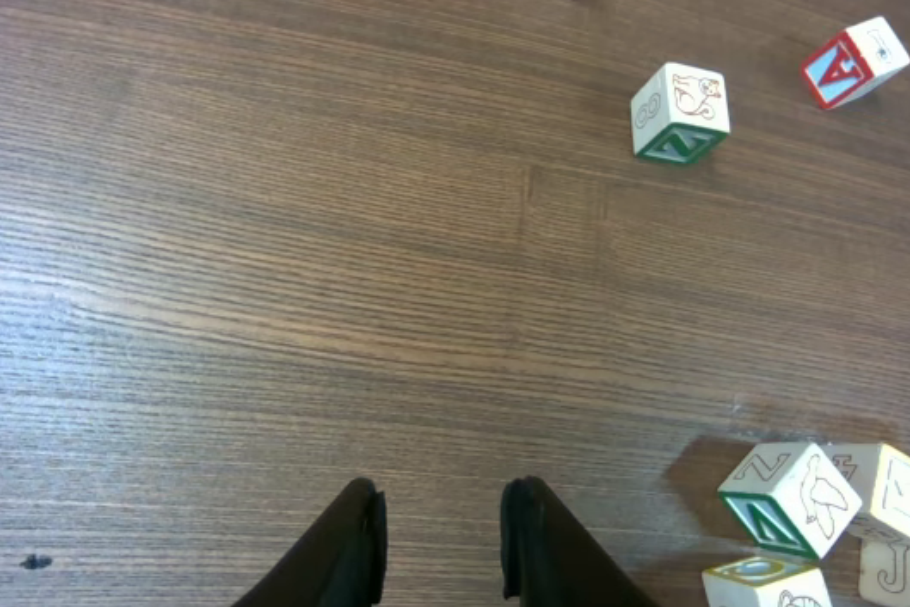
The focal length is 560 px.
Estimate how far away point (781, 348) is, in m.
0.253
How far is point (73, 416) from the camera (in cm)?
17.8
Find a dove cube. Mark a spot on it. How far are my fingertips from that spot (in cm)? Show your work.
Where the fingertips would meet: at (446, 507), depth ≈ 9.5 cm
Dove cube: at (788, 496), depth ≈ 19.9 cm
Forward = object depth - fingertip depth = 19.9 - 9.5 = 10.4 cm
Right of the fingertips ≈ 12.2 cm
Down from the fingertips ≈ 3.3 cm
Straight-line distance = sqrt(forward^2 + right^2 + down^2) = sqrt(10.4^2 + 12.2^2 + 3.3^2) = 16.4 cm
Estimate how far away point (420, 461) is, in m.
0.201
